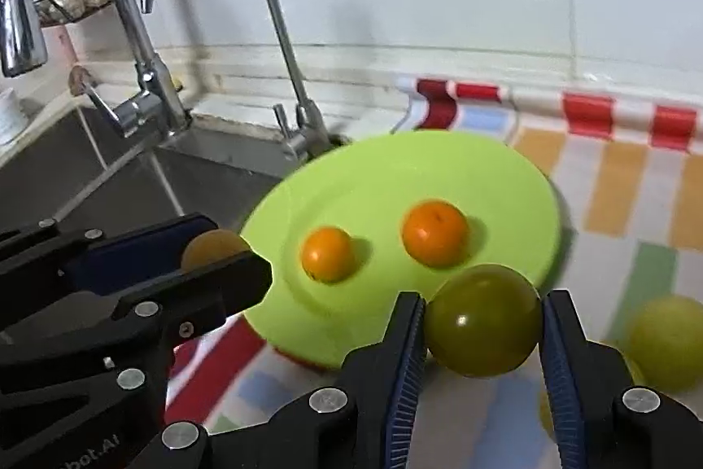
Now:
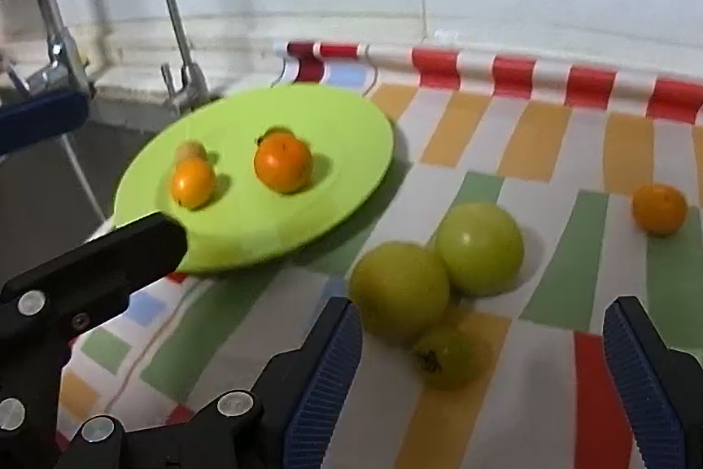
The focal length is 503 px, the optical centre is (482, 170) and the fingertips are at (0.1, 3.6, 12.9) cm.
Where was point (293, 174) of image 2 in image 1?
[449, 248]
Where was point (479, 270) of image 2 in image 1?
[676, 371]
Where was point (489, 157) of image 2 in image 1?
[657, 224]
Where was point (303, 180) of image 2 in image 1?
[460, 253]
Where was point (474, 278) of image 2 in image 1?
[670, 379]
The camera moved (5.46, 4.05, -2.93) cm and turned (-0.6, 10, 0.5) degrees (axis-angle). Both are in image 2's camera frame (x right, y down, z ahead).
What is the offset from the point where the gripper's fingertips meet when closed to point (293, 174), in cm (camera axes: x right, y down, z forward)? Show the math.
Same point in image 1: (449, 248)
Lens distortion: small
Corrected for the turn = (449, 248) rotated by (0.6, -10, -0.5) degrees = (360, 245)
Parallax in y = 245 - 174 = 71 px
Pixels from centre = 245 - 170 = 75 px
Depth = (focal length · move down - pixels from centre · move ahead) / parallax = (503 · 4.05 - 75 · (-2.93)) / 71 = (2037.15 - (-219.75)) / 71 = 2256.9 / 71 = 31.8 cm
Right of the camera ≈ -12.6 cm
Down from the camera ≈ 0.3 cm
Offset = (right, down, depth) - fingertips = (-12.6, 0.3, 31.8) - (0.1, 3.6, 12.9) = (-12.7, -3.3, 18.9) cm
Between the fingers? no
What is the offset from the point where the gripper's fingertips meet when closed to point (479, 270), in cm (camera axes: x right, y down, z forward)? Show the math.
Same point in image 1: (676, 371)
Lens distortion: too large to triangulate
Depth by eye ≈ 24.7 cm
Right of the camera = (x - centre x) · depth / focal length = (479 - 482) · 24.7 / 503 = -0.1 cm
Down from the camera = (y - centre y) · depth / focal length = (270 - 170) · 24.7 / 503 = 4.9 cm
Offset = (right, down, depth) - fingertips = (-0.1, 4.9, 24.7) - (0.1, 3.6, 12.9) = (-0.2, 1.3, 11.8) cm
Between the fingers? no
